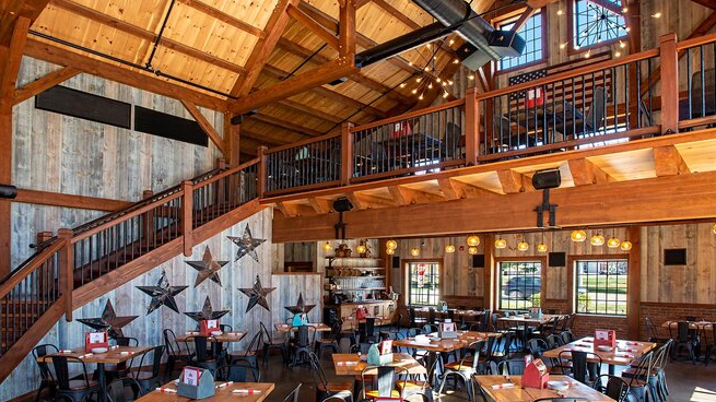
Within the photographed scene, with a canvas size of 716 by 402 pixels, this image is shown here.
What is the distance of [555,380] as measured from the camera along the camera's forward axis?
5317mm

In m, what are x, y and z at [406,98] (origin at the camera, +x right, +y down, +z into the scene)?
(1.49, -3.15, 15.96)

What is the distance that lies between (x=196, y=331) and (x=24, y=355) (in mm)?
2757

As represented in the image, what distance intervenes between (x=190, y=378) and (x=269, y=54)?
808 cm

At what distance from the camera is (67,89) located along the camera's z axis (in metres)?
9.38

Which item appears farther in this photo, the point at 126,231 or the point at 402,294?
the point at 402,294

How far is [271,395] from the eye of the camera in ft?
24.3

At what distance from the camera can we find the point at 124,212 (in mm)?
8965

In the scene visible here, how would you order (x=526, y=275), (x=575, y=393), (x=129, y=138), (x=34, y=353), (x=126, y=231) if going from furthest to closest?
1. (x=526, y=275)
2. (x=129, y=138)
3. (x=126, y=231)
4. (x=34, y=353)
5. (x=575, y=393)

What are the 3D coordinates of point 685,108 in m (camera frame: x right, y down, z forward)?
(5.40, -1.52, 8.47)

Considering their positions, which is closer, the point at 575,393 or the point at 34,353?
the point at 575,393

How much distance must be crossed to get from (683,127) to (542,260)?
924 centimetres

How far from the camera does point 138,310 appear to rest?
344 inches

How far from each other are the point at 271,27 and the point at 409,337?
671 centimetres

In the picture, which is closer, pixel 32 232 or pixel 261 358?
pixel 32 232

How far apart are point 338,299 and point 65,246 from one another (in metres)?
8.67

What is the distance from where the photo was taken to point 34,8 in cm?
751

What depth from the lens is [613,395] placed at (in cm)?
505

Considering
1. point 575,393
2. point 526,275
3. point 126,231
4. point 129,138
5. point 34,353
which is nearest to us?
point 575,393

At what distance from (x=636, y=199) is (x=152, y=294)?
7659 mm

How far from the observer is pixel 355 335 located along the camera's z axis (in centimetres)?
998

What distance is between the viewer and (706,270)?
11.8 m

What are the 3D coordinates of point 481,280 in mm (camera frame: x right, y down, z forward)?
(3685, 2367, 15264)
